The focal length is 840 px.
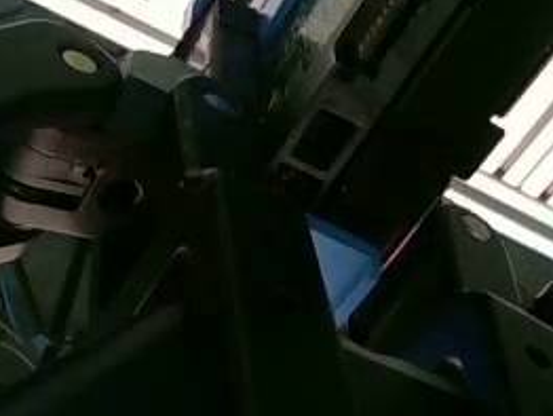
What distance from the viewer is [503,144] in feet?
1.92

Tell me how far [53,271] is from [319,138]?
1583 mm

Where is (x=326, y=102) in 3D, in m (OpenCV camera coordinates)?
(0.007, -0.014, 0.114)

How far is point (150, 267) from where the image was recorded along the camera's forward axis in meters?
0.10

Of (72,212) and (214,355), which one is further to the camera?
(72,212)

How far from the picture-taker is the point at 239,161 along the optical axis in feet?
0.36

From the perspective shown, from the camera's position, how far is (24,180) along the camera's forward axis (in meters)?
0.11

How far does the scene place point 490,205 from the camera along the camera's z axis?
61.6 cm

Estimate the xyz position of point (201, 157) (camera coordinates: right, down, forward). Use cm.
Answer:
(-1.0, -0.7, 10.7)

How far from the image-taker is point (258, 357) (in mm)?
79

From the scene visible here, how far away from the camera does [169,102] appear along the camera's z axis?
4.70 inches

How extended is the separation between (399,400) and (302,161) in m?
0.04

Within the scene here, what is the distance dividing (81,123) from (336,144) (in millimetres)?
35

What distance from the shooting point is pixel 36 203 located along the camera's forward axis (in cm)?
11.0

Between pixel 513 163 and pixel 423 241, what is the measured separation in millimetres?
487

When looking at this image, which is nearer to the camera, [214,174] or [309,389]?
[309,389]

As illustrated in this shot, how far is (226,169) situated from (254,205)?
1.1cm

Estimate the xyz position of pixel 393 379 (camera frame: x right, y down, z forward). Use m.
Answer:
(0.013, 0.019, 0.096)

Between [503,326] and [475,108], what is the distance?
2.9 centimetres

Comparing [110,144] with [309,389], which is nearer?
[309,389]

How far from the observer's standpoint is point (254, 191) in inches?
3.99
